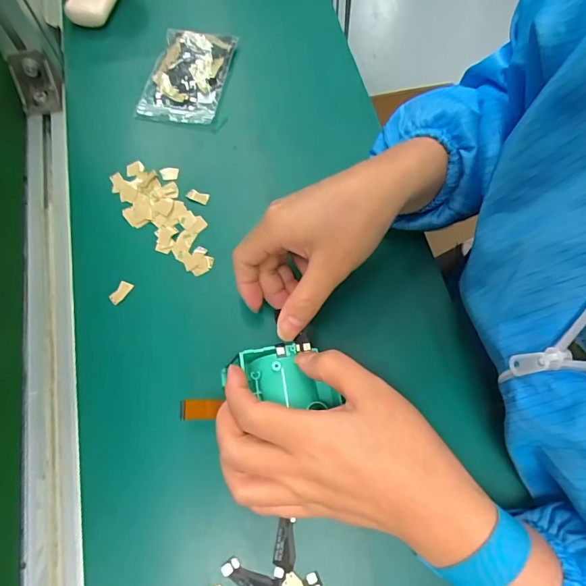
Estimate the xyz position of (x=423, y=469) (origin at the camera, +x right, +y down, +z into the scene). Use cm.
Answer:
(6.9, 9.3, 22.7)

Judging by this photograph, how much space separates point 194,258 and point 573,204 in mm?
267

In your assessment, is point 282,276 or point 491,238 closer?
point 491,238

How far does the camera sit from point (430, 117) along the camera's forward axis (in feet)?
1.032

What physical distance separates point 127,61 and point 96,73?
0.037 metres

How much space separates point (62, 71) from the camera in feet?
1.417

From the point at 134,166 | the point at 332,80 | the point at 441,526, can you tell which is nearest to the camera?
the point at 441,526

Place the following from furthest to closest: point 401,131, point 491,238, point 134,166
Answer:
point 134,166 → point 401,131 → point 491,238

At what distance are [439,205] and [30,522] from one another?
0.366 metres

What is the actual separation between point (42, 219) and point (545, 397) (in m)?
0.399

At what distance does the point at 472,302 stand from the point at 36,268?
1.123 feet

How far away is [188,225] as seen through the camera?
1.222ft

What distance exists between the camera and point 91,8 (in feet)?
1.467

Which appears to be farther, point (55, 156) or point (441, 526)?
point (55, 156)

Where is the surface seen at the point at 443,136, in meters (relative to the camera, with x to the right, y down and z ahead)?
(0.108, -0.112, 0.307)

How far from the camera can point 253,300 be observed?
32.2 cm

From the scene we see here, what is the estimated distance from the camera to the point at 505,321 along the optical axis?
24.2 cm

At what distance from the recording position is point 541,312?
0.735 ft

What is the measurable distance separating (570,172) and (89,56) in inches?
18.19

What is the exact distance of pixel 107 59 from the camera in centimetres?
45.7

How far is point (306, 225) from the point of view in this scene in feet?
0.903

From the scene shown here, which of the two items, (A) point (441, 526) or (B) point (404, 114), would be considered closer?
(A) point (441, 526)

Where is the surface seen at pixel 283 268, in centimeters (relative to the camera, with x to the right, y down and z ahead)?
(-0.7, -1.9, 33.7)
